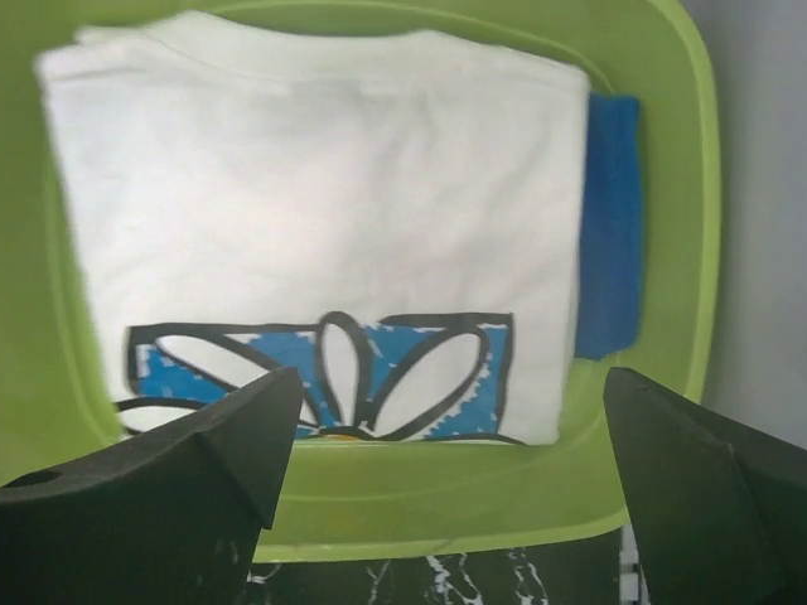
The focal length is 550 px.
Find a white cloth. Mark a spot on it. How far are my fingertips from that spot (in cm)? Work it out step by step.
Where the fingertips would meet: pixel (453, 378), depth ≈ 14.9 cm
White cloth: pixel (308, 177), depth ≈ 27.9 cm
Forward = object depth - fingertip depth = 27.9 - 14.9 = 13.0 cm
Right of the fingertips ≈ -7.6 cm
Down from the fingertips ≈ -8.6 cm
Straight-line distance = √(forward² + right² + down²) = √(13.0² + (-7.6)² + (-8.6)²) = 17.3 cm
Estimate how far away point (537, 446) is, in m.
0.329
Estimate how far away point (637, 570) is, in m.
0.373
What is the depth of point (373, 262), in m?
0.291
